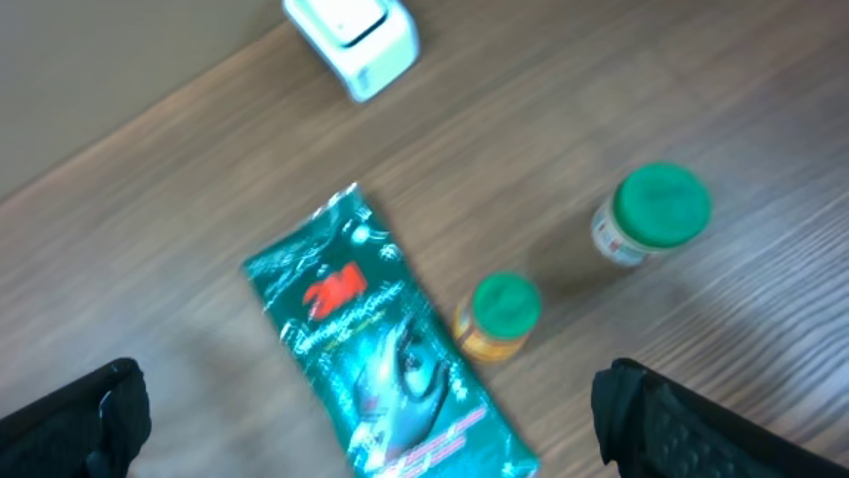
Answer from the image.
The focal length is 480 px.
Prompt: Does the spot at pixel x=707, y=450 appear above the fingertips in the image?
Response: no

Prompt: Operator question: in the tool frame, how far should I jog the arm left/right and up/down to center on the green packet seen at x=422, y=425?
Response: right: 3.7 centimetres and down: 26.6 centimetres

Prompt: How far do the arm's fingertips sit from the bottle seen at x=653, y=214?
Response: 34.3 centimetres

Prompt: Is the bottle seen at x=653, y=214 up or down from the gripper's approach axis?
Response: down

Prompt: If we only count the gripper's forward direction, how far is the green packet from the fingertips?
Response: 21.2 centimetres

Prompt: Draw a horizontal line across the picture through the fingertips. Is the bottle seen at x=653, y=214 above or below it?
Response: above

